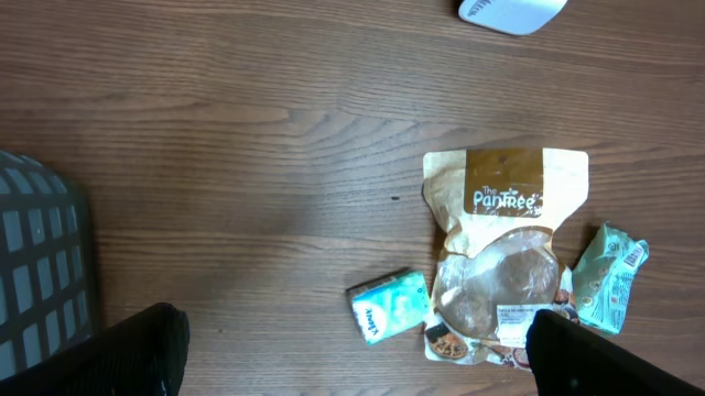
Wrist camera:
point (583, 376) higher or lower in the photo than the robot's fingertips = lower
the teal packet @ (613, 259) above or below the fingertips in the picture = above
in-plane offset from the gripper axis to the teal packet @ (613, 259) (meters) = right by 0.29, then down by 0.16
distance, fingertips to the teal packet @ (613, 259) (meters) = 0.42
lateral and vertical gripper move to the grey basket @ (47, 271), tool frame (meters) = left by 0.20, then down by 0.07
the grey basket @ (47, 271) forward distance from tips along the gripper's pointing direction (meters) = 0.12
